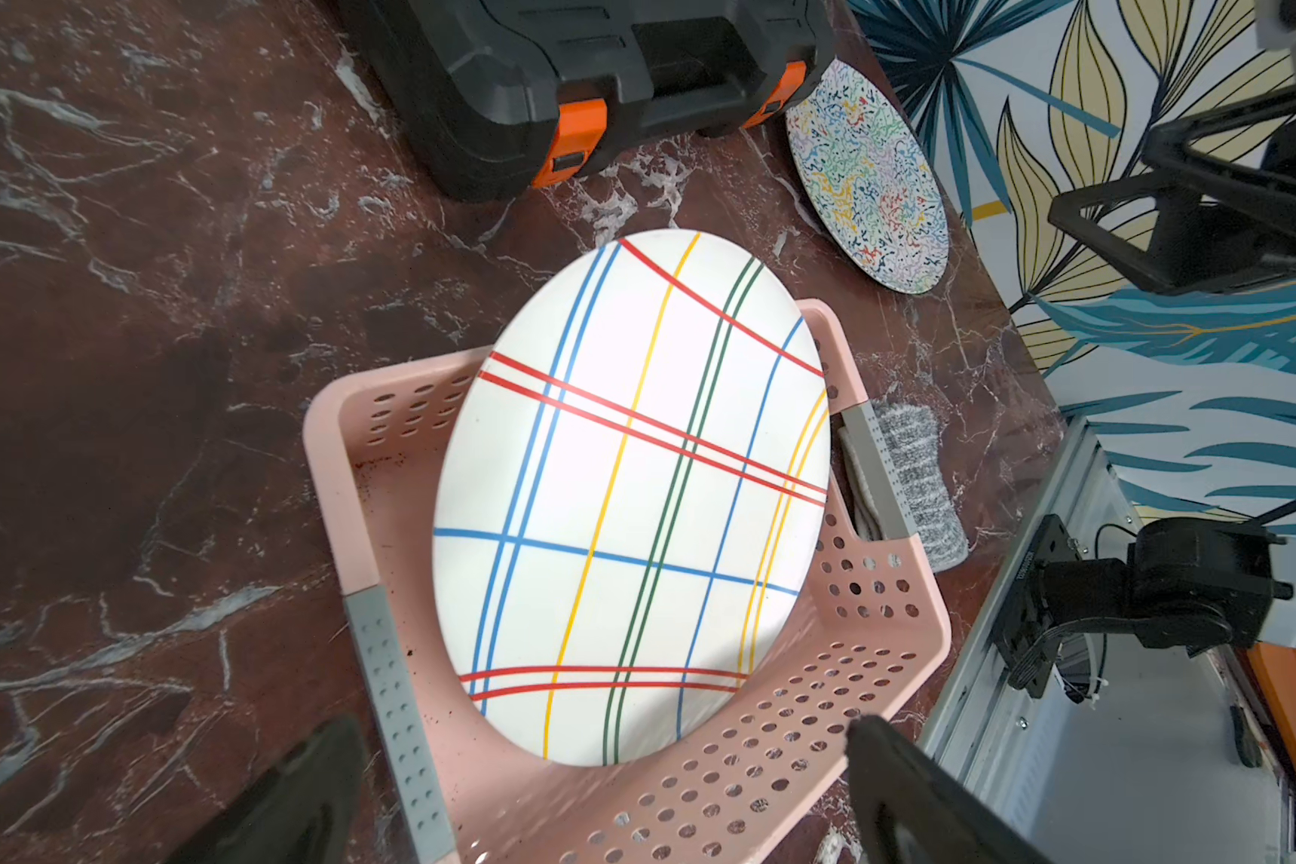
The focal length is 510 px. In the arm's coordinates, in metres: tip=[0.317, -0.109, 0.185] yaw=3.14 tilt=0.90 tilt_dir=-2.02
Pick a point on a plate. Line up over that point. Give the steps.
Plate: at (629, 494)
Going straight down, the gripper lands at: (450, 680)
Offset right in the image ≈ 0.077 m
Offset up in the image ≈ 0.076 m
Image right, in the arm's axes = (cos(yaw), sin(yaw)) = (cos(3.14), sin(3.14)) = (-1.000, 0.002)
Image up, in the arm's axes = (-sin(yaw), cos(yaw)) = (-0.002, -1.000)
Move = offset right × image right + offset up × image up = 0.077 × (-1.000, 0.002) + 0.076 × (-0.002, -1.000) = (-0.077, -0.076) m
Target = tip + move = (0.317, -0.109) + (-0.077, -0.076) = (0.240, -0.185) m
Distance to move = √((-0.077)² + (-0.076)²) = 0.108 m
Lined up already (within 0.02 m)? 0.108 ≥ 0.02, so no
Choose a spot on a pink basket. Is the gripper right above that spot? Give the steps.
Pink basket: at (524, 827)
Going straight down, the gripper lands at: (450, 680)
Offset right in the image ≈ 0.049 m
Offset up in the image ≈ -0.066 m
Image right, in the arm's axes = (cos(yaw), sin(yaw)) = (cos(3.14), sin(3.14)) = (-1.000, 0.002)
Image up, in the arm's axes = (-sin(yaw), cos(yaw)) = (-0.002, -1.000)
Move = offset right × image right + offset up × image up = 0.049 × (-1.000, 0.002) + (-0.066) × (-0.002, -1.000) = (-0.049, 0.066) m
Target = tip + move = (0.317, -0.109) + (-0.049, 0.066) = (0.268, -0.043) m
Distance to move = √((-0.049)² + 0.066²) = 0.082 m
Lined up (within 0.02 m)? 0.082 ≥ 0.02, so no
